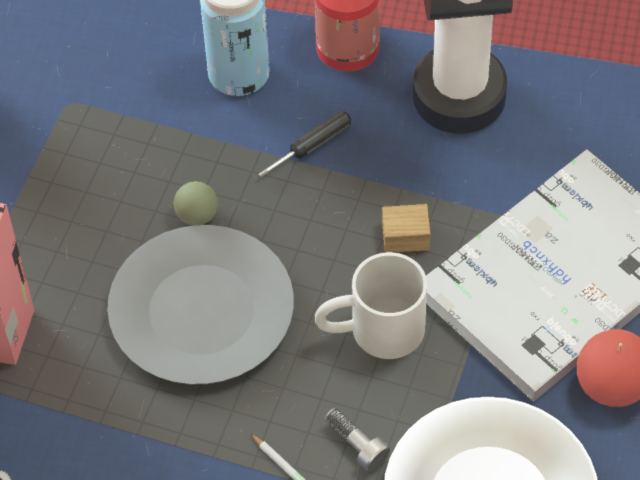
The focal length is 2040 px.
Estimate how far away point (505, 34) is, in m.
3.17
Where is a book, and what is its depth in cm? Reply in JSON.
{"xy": [546, 275], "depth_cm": 192.7}
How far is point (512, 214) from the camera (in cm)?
196.6
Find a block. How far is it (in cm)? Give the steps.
Location: (406, 228)
Edges: (404, 205), (407, 251)
Apparent span = √((407 − 404)² + (251 − 205)²) = 46 px
Actual span ≈ 4.4 cm
Distance from the camera = focal length × actual span ÷ apparent span = 2040 × 4.4 ÷ 46 = 195.1 cm
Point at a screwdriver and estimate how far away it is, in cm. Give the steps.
Location: (315, 138)
Edges: (259, 175), (348, 116)
Apparent span = √((348 − 259)² + (175 − 116)²) = 107 px
Actual span ≈ 11.0 cm
Distance from the camera = focal length × actual span ÷ apparent span = 2040 × 11.0 ÷ 107 = 209.7 cm
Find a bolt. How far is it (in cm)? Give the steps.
Location: (359, 441)
Edges: (327, 413), (382, 462)
Apparent span = √((382 − 327)² + (462 − 413)²) = 74 px
Actual span ≈ 6.8 cm
Distance from the camera = focal length × actual span ÷ apparent span = 2040 × 6.8 ÷ 74 = 187.5 cm
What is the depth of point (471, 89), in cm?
201.6
